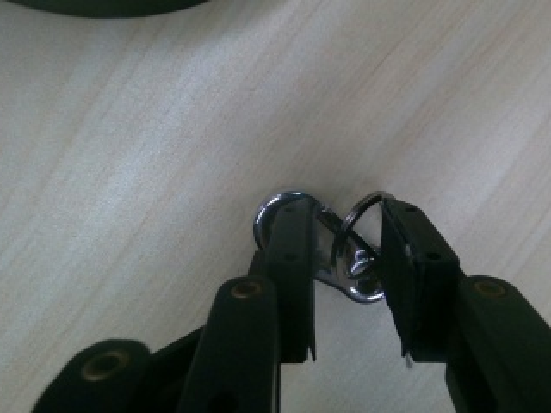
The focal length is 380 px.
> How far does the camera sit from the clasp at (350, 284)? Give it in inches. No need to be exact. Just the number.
4
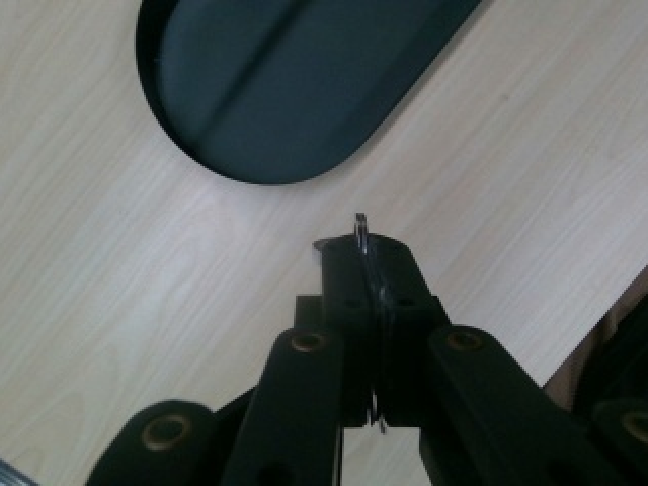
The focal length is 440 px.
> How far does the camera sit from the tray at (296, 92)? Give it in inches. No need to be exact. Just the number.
11
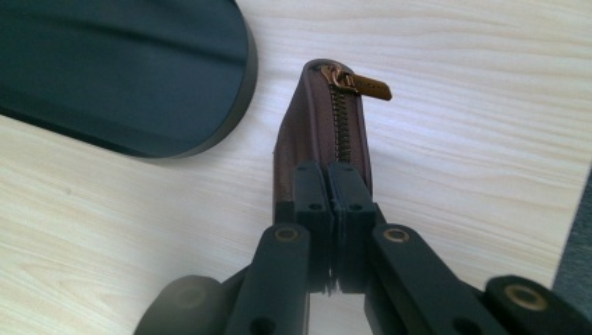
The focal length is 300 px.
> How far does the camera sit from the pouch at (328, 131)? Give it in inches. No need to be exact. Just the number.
6
